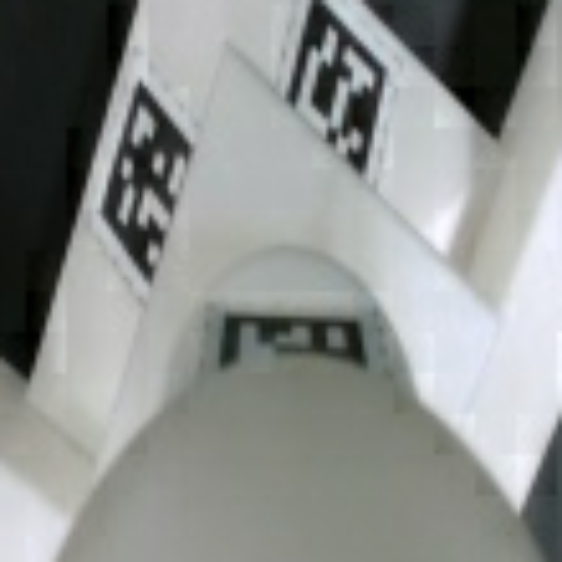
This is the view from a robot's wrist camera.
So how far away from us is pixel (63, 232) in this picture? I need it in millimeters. 196 mm
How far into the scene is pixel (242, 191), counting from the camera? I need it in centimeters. 13.4 cm
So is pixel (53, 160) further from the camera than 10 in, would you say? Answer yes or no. no
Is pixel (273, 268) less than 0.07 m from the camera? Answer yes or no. no
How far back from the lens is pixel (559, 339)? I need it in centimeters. 18.1 cm
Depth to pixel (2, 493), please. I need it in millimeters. 174 mm
